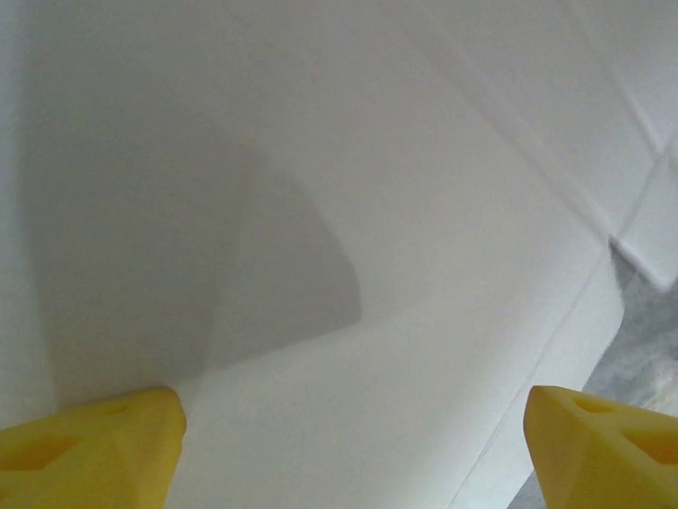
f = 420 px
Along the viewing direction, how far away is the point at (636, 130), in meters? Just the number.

0.144

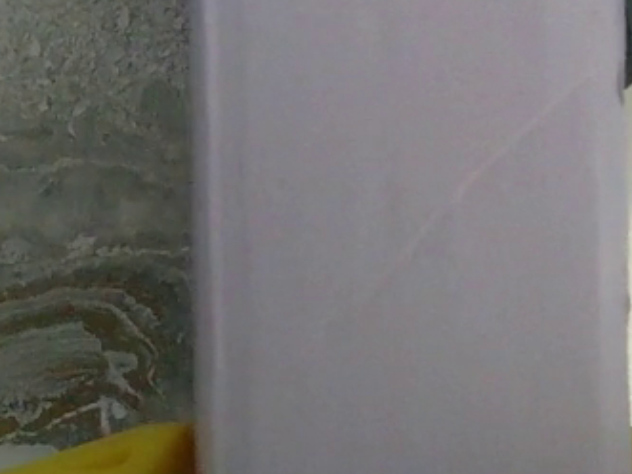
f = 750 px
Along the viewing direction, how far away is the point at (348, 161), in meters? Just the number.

0.067

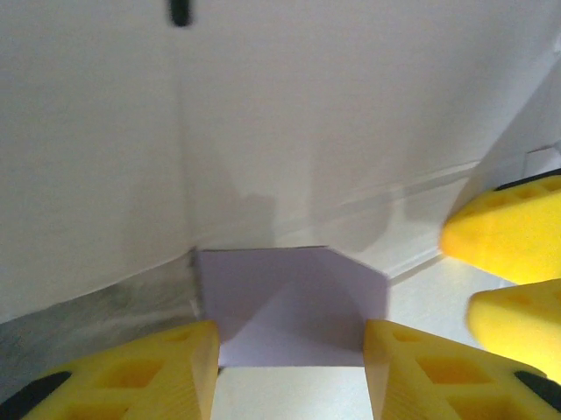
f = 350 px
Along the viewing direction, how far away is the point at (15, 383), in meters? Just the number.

0.073

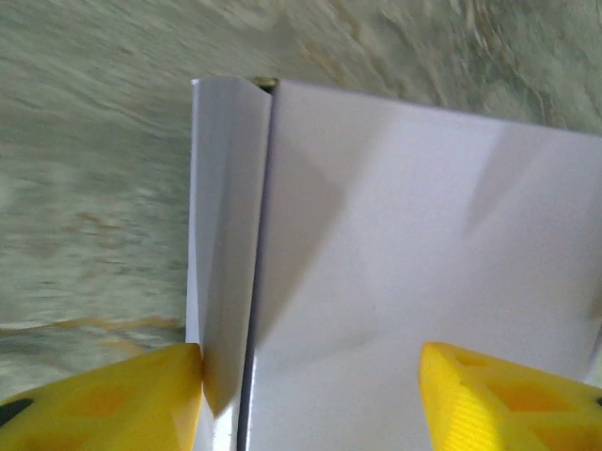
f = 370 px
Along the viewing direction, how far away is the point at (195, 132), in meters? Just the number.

0.116

